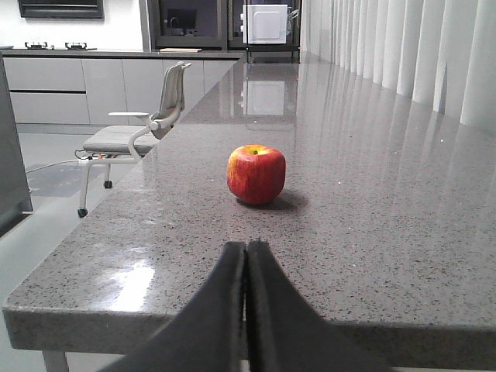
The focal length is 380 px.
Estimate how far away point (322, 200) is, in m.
0.481
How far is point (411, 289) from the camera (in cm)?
31.6
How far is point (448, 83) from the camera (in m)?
1.004
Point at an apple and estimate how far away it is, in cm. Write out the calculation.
Position in the image: (256, 166)
Edge pixels: (256, 144), (256, 204)
Size in pixels = 204 − 144 = 60 px
Actual size ≈ 7.6 cm
Distance = focal length × actual size ÷ size in pixels = 380 × 7.6 ÷ 60 = 48.1 cm
